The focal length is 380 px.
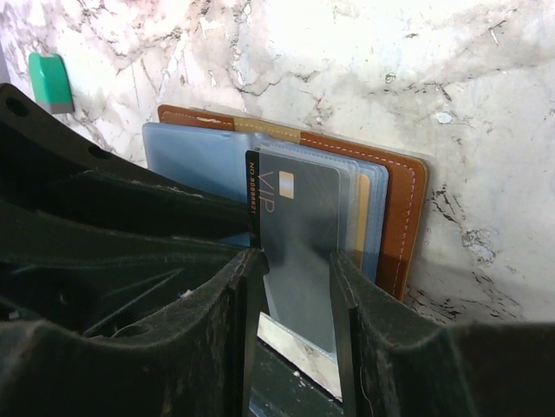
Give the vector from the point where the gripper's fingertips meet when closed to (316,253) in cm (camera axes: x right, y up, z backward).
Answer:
(0.9, 0.1, -0.8)

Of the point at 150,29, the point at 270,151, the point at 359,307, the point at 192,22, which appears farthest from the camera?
the point at 150,29

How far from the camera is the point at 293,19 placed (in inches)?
5.86

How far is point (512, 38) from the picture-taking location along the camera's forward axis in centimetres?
9.5

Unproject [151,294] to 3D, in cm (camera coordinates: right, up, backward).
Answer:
(-5.4, -3.7, -16.6)

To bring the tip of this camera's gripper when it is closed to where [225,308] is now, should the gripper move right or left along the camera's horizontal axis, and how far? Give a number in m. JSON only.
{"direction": "left", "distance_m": 0.020}

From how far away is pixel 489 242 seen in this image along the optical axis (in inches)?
4.47

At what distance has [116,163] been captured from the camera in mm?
171

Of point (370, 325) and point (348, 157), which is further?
point (348, 157)

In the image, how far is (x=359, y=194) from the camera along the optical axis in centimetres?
13.2

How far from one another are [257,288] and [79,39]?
0.29 m

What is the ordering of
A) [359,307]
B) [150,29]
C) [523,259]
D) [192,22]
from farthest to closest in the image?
[150,29], [192,22], [523,259], [359,307]

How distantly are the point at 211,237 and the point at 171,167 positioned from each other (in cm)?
4.5

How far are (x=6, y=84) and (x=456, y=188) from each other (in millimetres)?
171

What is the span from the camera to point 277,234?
0.17 metres

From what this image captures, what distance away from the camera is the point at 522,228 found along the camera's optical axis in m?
0.10

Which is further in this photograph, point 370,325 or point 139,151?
point 139,151

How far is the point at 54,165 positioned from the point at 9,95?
0.098 feet

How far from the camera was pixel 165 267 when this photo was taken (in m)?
0.16

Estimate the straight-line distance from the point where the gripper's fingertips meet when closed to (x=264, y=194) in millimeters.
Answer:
35

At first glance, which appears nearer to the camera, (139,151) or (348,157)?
(348,157)

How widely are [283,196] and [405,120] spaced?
6.0 cm

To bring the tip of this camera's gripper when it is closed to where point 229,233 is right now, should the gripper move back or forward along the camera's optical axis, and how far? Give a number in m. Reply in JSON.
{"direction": "forward", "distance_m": 0.040}

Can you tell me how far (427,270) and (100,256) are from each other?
0.12 m

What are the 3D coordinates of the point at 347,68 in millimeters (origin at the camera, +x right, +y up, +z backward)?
(26, 51, -136)

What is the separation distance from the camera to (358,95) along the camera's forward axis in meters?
0.14

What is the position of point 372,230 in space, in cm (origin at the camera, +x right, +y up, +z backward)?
(3.5, -0.8, -13.4)
